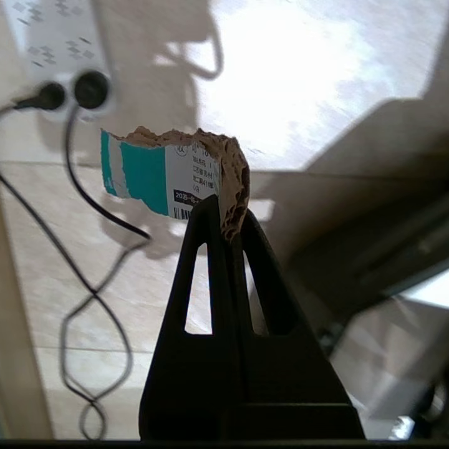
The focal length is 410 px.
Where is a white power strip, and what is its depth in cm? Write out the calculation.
Location: (53, 24)
Opposite edges: (25, 63), (100, 37)
Apparent size = sqrt((100 - 25)**2 + (63 - 37)**2) = 79 px
Physical size ~ 8.8 cm
Distance from the camera = focal length * physical size / apparent size = 410 * 8.8 / 79 = 45.7 cm
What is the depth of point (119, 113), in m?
0.498
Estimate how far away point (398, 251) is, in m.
0.350
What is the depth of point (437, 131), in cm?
49.4
